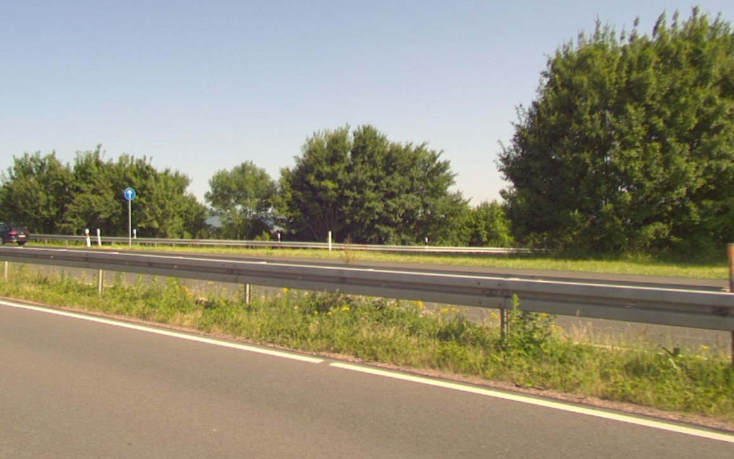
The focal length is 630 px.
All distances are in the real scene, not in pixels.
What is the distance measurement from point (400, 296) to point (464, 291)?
2.54 ft

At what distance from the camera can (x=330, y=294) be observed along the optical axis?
8324 mm

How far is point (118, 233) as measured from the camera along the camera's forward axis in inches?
1878

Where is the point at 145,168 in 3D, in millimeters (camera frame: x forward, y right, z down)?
(47368, -17177, -4572)

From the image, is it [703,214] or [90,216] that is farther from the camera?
[90,216]

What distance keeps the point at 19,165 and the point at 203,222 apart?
1713 cm

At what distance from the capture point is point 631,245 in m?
25.8

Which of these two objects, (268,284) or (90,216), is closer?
(268,284)

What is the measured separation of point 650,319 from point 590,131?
2124 centimetres

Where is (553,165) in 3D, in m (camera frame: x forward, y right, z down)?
(27.81, 7.80, -2.65)

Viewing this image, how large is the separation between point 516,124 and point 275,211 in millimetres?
22483

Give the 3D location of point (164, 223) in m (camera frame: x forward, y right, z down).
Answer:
(46.37, -15.27, -0.46)

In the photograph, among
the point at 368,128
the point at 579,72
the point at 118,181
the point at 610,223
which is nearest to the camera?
the point at 610,223

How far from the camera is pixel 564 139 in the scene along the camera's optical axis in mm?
26647

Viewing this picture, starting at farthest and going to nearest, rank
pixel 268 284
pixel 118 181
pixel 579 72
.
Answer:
pixel 118 181 → pixel 579 72 → pixel 268 284

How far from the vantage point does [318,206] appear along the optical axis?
4438cm

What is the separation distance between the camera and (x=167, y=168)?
168 ft

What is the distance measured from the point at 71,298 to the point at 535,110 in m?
23.9

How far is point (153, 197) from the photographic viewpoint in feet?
157

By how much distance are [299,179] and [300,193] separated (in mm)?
1165

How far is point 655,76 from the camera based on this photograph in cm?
2684

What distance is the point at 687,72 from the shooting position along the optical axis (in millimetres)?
26304

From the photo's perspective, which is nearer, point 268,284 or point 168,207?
point 268,284
